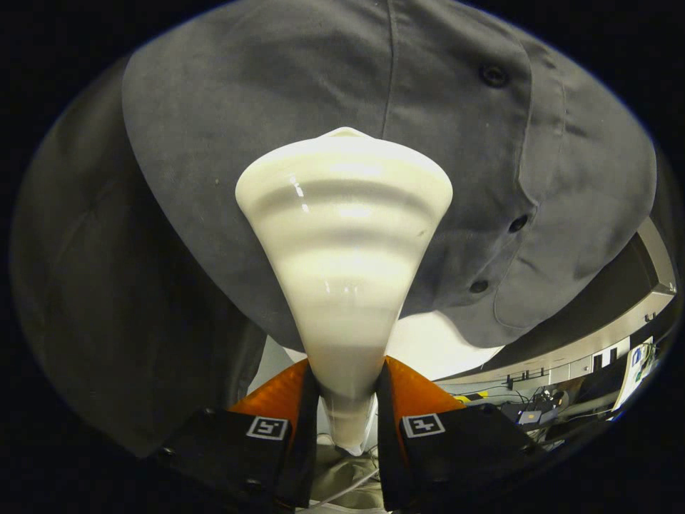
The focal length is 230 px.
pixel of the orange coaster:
Can't see any orange coaster
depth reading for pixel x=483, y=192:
11.7 centimeters
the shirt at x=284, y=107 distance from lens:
9.2 centimeters
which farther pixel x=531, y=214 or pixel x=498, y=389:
Pixel x=498, y=389
